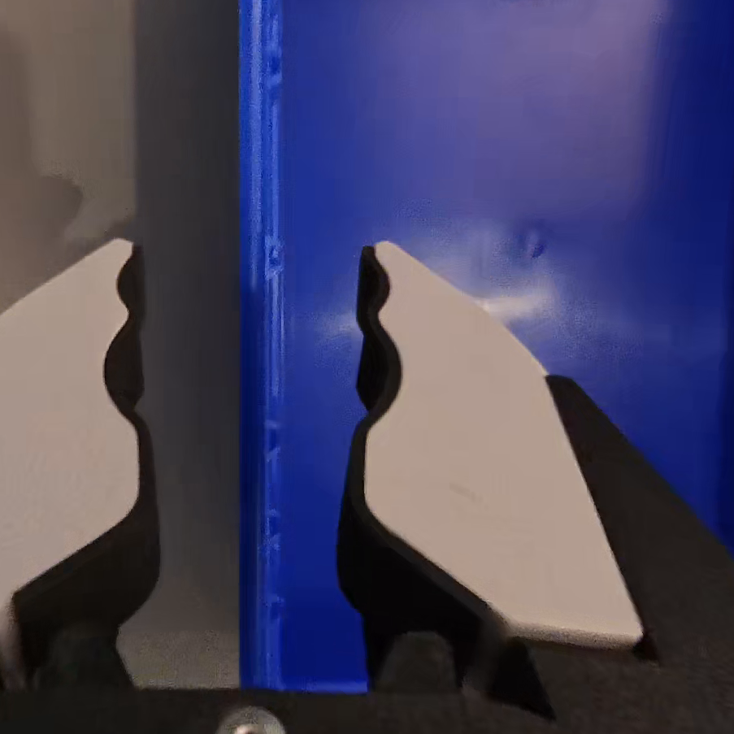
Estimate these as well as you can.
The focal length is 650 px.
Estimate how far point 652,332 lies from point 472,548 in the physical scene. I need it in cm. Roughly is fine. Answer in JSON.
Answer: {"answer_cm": 22}
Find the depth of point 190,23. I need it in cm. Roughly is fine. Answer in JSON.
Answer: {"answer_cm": 21}
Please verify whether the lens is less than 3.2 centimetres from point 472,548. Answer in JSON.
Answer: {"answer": false}
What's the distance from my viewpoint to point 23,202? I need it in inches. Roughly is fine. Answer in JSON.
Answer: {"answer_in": 8}
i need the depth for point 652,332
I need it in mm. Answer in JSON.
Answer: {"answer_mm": 267}
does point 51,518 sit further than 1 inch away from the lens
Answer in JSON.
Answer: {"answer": true}
